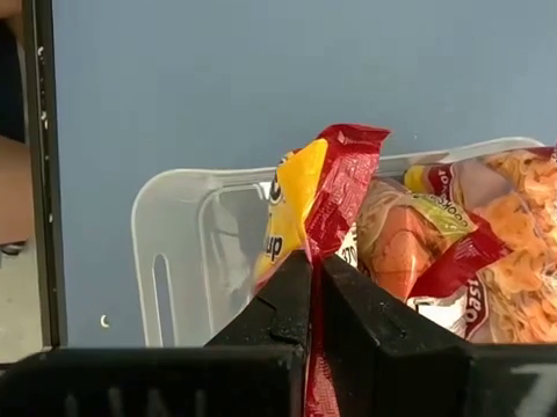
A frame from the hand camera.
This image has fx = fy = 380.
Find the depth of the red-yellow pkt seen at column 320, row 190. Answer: roughly 10.7 centimeters
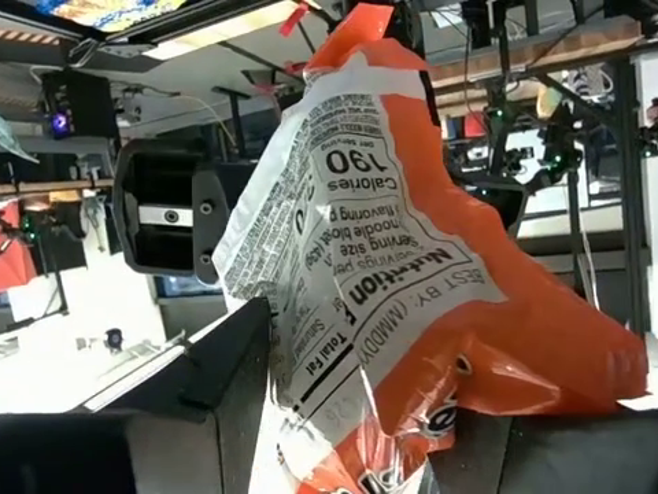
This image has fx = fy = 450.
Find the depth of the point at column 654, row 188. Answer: roughly 301.8 centimeters
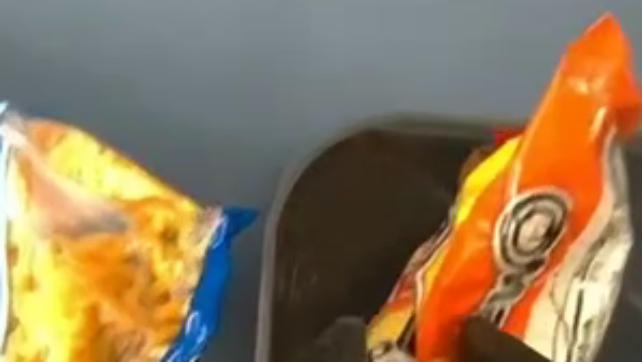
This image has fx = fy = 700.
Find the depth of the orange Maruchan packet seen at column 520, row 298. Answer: roughly 10.5 centimeters
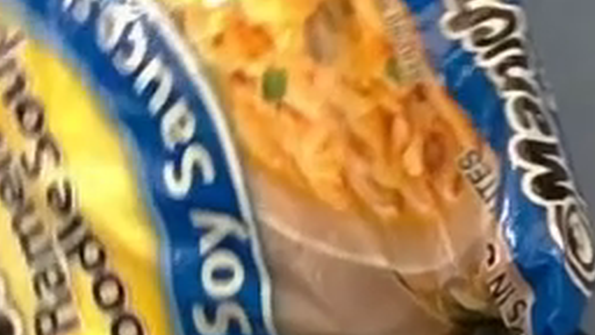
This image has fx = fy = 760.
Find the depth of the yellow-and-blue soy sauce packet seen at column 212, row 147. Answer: roughly 11.1 centimeters
